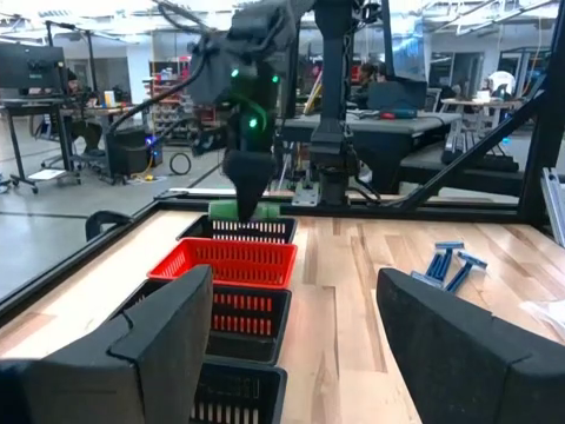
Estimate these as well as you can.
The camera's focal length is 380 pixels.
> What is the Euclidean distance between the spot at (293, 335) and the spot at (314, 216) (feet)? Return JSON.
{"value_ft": 1.3}
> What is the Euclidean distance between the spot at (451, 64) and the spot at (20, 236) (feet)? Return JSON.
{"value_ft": 13.2}
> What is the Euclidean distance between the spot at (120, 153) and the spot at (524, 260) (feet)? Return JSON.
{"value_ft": 12.8}
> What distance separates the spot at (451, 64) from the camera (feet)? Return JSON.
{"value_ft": 12.4}
